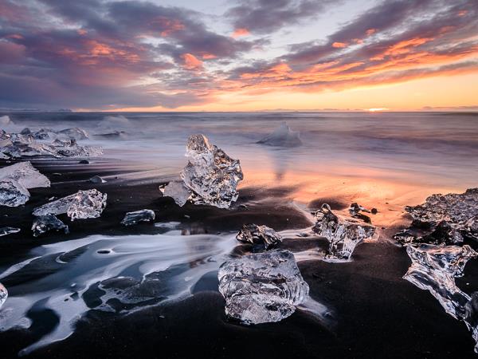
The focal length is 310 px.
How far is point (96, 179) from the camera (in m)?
5.902
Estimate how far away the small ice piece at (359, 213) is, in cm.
418.8
